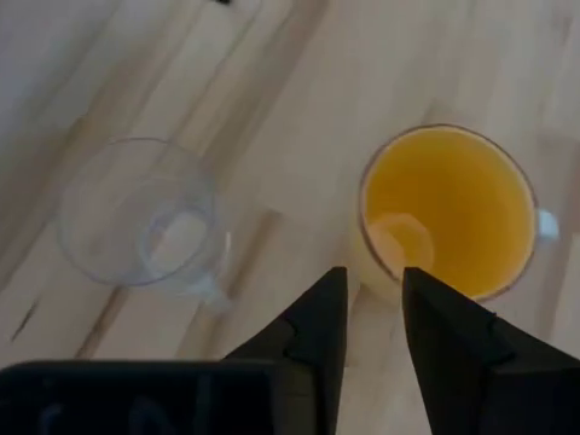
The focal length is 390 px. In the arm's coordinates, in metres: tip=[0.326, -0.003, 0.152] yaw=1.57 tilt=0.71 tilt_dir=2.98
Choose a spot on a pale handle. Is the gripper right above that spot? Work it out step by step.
Pale handle: at (549, 222)
Where the gripper would land: (326, 332)
Gap right in the image: about 0.171 m
Gap up in the image: about 0.083 m
Image right, in the arm's axes = (cos(yaw), sin(yaw)) = (cos(1.57), sin(1.57)) = (0.001, 1.000)
Image up, in the arm's axes = (-sin(yaw), cos(yaw)) = (-1.000, 0.001)
Move = gap right * image right + gap up * image up = 0.171 * (0.001, 1.000) + 0.083 * (-1.000, 0.001) = (-0.083, 0.171) m
Target = tip + move = (0.326, -0.003) + (-0.083, 0.171) = (0.243, 0.168) m
Length of the move = sqrt((-0.083)^2 + 0.171^2) = 0.190 m
Lined up (within 0.02 m)? 0.190 >= 0.02, so no
